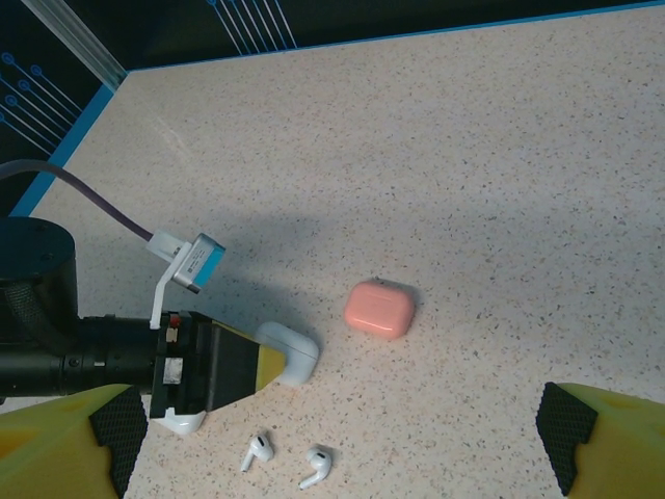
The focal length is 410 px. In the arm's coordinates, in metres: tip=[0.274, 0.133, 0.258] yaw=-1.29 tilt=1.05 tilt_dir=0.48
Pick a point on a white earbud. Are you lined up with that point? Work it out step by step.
White earbud: at (319, 457)
Spot straight below the gripper: (451, 474)
Offset right in the picture ≈ -0.097 m
Offset up in the picture ≈ 0.013 m
Picture right, in the arm's axes = (cos(yaw), sin(yaw)) = (cos(-1.29), sin(-1.29)) = (0.277, -0.961)
Picture up, in the arm's axes = (-sin(yaw), cos(yaw)) = (0.961, 0.277)
Move = offset right × picture right + offset up × picture up = -0.097 × (0.277, -0.961) + 0.013 × (0.961, 0.277) = (-0.014, 0.097) m
Goal = tip + move = (0.274, 0.133) + (-0.014, 0.097) = (0.260, 0.230) m
Distance to move = √((-0.014)² + 0.097²) = 0.098 m
Lined up (within 0.02 m)? 0.098 ≥ 0.02, so no
